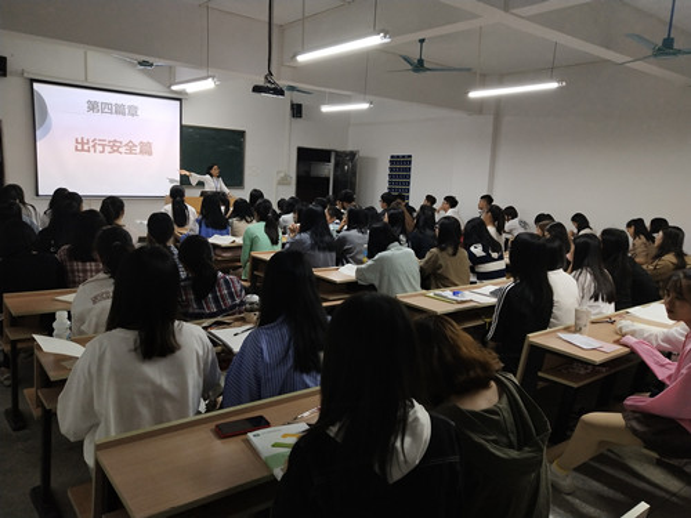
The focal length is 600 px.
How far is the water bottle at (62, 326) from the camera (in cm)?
251.1
